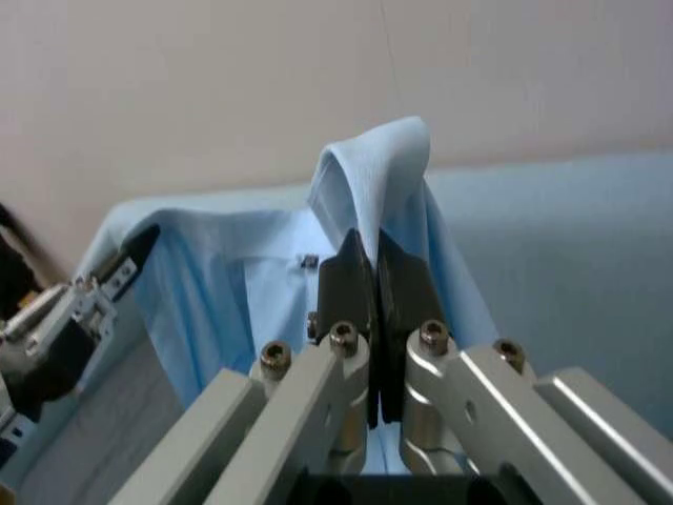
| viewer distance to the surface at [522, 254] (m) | 0.561 |
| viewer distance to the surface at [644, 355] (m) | 0.539 |
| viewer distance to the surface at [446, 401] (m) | 0.084 |
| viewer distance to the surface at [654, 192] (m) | 0.475 |
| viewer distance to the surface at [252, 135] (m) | 0.868 |
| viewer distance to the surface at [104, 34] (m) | 0.921 |
